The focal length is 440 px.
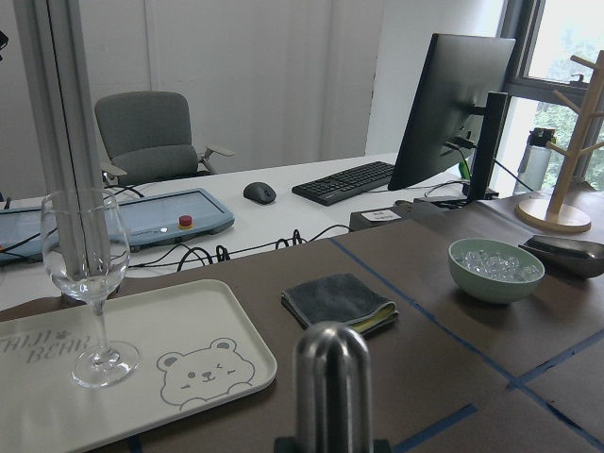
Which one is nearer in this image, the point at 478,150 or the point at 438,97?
the point at 438,97

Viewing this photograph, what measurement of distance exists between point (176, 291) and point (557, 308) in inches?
21.74

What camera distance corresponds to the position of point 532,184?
4.021ft

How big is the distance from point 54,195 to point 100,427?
0.732 feet

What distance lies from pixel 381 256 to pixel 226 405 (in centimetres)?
39.7

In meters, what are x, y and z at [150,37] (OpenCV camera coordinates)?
(-0.767, -0.969, 2.213)

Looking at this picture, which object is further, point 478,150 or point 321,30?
point 321,30

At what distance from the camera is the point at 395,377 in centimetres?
50.0

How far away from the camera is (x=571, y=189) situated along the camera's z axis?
112.9 centimetres

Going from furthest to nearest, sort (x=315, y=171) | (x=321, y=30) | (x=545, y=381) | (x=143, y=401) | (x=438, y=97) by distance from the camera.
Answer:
1. (x=321, y=30)
2. (x=315, y=171)
3. (x=438, y=97)
4. (x=545, y=381)
5. (x=143, y=401)

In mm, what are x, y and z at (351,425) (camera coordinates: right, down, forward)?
(13, 53, 118)

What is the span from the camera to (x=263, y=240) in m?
1.012

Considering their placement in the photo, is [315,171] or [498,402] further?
[315,171]

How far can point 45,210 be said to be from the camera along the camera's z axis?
0.403 meters

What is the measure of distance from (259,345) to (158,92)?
1.824m

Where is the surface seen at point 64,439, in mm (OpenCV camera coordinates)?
(-219, 193, 401)

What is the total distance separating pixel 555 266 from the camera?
0.750 m

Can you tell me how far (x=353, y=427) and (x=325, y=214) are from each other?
3.454ft

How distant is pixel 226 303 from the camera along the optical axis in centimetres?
60.7

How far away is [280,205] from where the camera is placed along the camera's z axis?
121.2 centimetres

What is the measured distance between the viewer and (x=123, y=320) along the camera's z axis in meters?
0.561

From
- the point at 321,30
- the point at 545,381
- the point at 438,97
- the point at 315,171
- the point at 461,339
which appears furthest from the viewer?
the point at 321,30

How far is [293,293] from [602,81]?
27.02 inches
